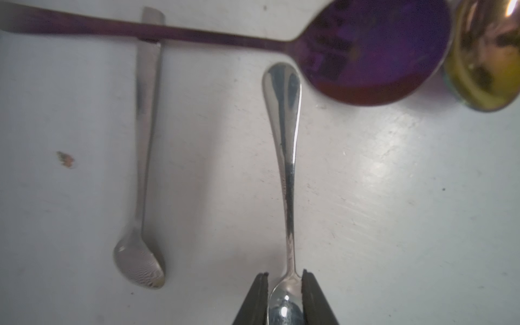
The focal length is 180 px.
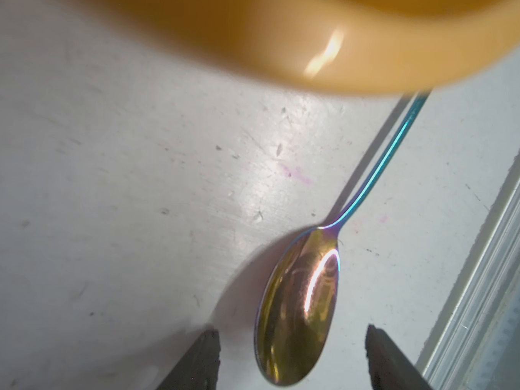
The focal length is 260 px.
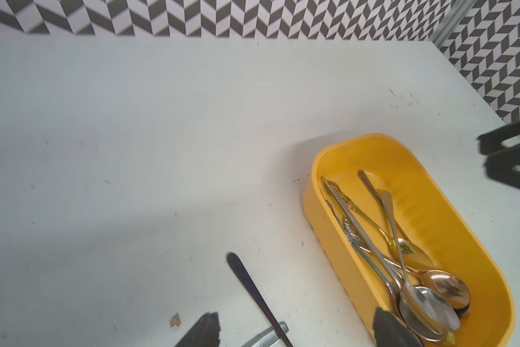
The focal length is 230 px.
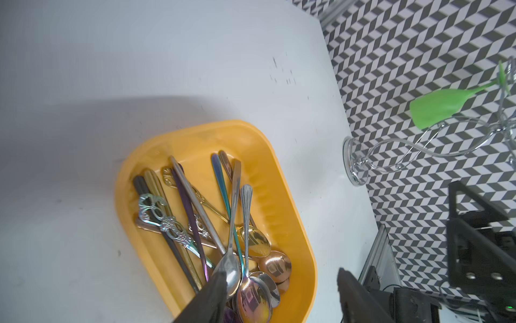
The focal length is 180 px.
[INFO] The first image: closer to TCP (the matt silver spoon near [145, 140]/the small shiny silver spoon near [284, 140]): The small shiny silver spoon
